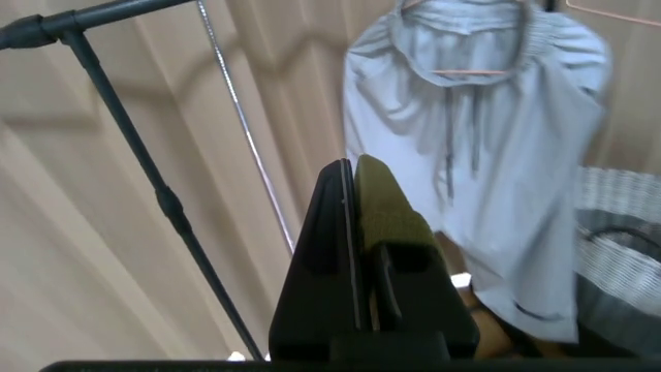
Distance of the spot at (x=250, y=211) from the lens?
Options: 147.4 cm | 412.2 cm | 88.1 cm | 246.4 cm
88.1 cm
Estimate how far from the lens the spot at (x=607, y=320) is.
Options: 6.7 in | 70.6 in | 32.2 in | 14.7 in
32.2 in
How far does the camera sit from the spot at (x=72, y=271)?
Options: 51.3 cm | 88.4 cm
88.4 cm
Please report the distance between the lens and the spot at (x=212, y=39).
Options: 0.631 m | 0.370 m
0.631 m
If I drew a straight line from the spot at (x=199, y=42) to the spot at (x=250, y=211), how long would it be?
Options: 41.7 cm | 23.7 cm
41.7 cm
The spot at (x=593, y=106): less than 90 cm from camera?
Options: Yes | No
Yes
